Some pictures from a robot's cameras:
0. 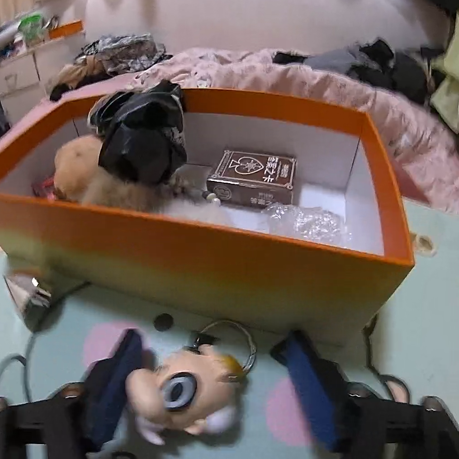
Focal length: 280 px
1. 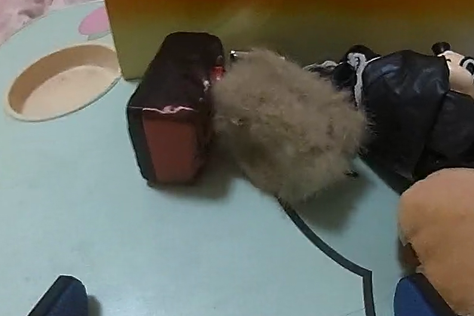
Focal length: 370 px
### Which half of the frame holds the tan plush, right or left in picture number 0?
left

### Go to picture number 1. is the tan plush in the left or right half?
right

